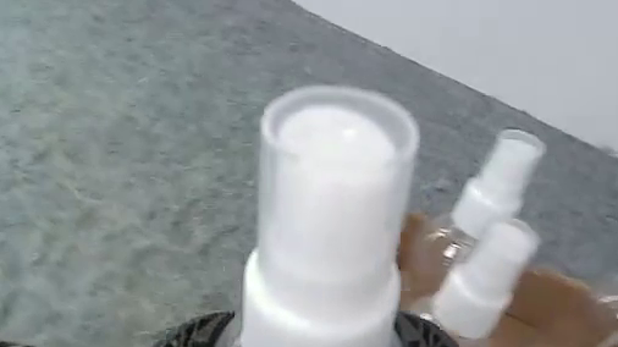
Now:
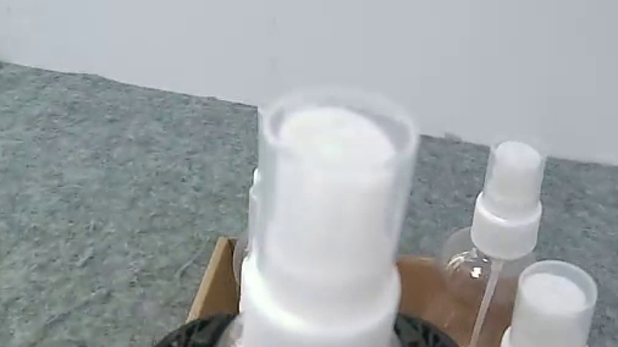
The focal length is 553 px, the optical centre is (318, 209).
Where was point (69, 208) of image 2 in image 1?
[248, 128]
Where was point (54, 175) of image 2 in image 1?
[239, 92]
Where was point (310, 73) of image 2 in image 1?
[494, 50]
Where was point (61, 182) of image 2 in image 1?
[244, 101]
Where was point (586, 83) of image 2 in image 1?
out of view
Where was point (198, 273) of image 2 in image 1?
hidden
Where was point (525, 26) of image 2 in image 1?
out of view
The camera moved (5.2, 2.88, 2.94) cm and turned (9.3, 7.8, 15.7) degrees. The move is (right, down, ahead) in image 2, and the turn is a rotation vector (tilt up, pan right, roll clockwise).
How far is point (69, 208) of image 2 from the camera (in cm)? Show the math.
Same point in image 1: (248, 128)
Lens distortion: small
With the camera's turn undone = (248, 128) rotated by (-9.3, -7.8, -15.7) degrees = (164, 249)
Parallax in x = 164 − 69 = 95 px
Pixels from centre = 164 − 318 = -154 px
Depth = (focal length × move right − pixels from centre × move ahead) / parallax = (553 × 5.2 − (-154) × 2.94) / 95 = (2875.6 − (-452.76)) / 95 = 3328.36 / 95 = 35.0 cm
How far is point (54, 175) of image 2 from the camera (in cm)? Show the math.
Same point in image 1: (239, 92)
Lens distortion: small
With the camera's turn undone = (239, 92) rotated by (-9.3, -7.8, -15.7) degrees = (146, 217)
Parallax in x = 146 − 54 = 92 px
Pixels from centre = 146 − 318 = -172 px
Depth = (focal length × move right − pixels from centre × move ahead) / parallax = (553 × 5.2 − (-172) × 2.94) / 92 = (2875.6 − (-505.68)) / 92 = 3381.28 / 92 = 36.8 cm
